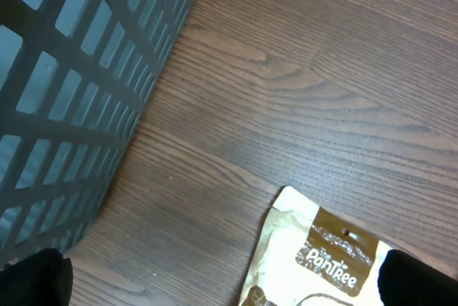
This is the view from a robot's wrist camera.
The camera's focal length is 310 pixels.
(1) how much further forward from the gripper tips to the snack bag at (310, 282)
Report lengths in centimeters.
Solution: 14.7
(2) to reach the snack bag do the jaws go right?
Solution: yes
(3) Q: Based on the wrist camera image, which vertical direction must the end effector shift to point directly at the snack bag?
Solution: down
